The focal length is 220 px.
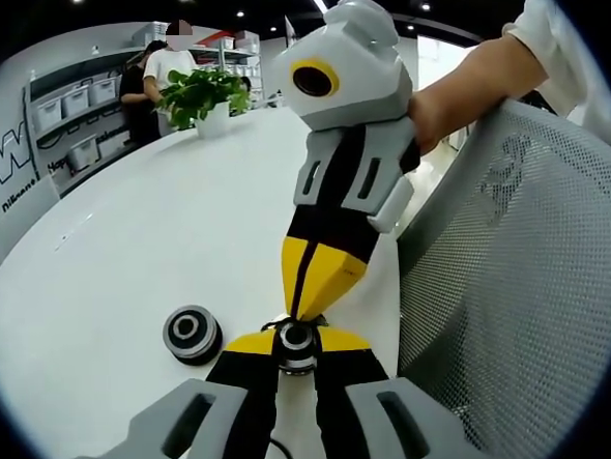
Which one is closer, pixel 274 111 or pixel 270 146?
pixel 270 146

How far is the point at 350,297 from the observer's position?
165 mm

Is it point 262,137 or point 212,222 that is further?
point 262,137

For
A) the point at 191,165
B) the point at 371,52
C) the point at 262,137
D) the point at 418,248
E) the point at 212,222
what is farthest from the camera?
the point at 262,137

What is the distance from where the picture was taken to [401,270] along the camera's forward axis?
0.20 meters

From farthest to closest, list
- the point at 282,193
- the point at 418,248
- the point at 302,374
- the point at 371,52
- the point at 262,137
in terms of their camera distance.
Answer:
the point at 262,137 → the point at 282,193 → the point at 418,248 → the point at 302,374 → the point at 371,52

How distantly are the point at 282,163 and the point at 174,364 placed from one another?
37.2 centimetres

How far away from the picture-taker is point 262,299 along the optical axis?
0.17m

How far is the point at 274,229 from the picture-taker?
0.24 metres

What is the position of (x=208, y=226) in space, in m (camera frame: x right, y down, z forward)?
(-0.119, -0.004, 0.251)

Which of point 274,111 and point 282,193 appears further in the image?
point 274,111

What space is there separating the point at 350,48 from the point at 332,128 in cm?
6.8

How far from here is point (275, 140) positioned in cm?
57.0

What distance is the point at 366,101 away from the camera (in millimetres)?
104

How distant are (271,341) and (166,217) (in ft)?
0.89

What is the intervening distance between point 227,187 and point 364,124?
0.27 metres

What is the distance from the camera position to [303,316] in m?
0.12

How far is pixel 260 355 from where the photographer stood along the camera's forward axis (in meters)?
0.08

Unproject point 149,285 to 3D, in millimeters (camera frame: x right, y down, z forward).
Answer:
(-157, 56, 176)

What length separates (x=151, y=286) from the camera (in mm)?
175

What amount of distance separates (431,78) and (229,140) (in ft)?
17.49

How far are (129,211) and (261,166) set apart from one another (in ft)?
0.89

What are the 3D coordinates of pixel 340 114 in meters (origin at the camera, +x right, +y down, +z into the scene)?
(0.022, -0.073, 0.124)
